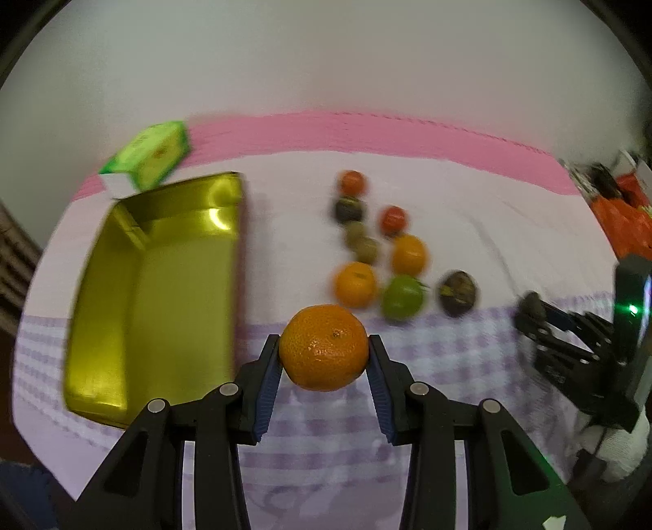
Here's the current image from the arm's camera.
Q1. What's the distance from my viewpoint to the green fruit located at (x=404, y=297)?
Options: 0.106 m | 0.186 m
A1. 0.186 m

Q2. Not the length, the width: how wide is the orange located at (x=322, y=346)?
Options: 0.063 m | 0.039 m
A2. 0.039 m

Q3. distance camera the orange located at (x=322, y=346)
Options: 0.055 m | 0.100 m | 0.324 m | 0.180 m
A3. 0.100 m

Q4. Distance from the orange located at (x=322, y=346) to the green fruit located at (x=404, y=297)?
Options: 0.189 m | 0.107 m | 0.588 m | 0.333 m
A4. 0.107 m

